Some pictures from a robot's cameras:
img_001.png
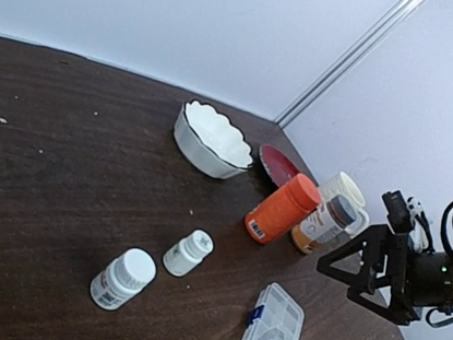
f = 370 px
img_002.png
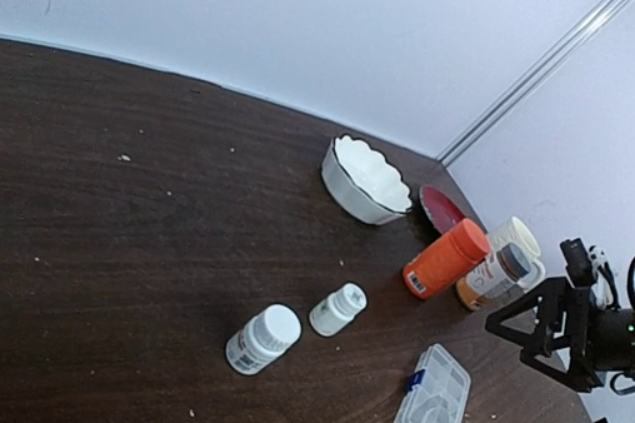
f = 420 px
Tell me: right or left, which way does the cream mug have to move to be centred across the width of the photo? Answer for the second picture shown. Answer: left
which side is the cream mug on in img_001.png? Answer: right
